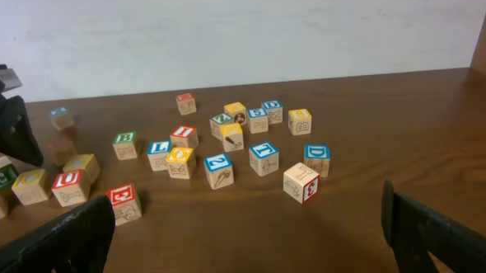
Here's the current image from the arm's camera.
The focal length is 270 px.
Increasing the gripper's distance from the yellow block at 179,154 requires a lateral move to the right.
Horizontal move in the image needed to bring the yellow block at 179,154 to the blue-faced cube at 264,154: right.
